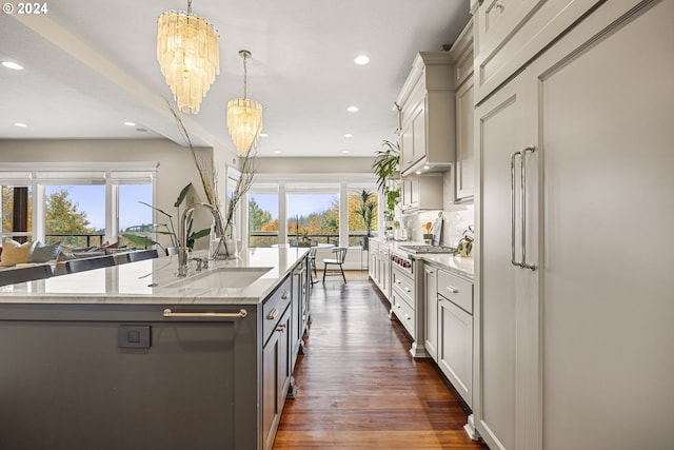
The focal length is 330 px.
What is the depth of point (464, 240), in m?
2.644
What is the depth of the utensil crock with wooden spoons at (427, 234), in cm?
432.0
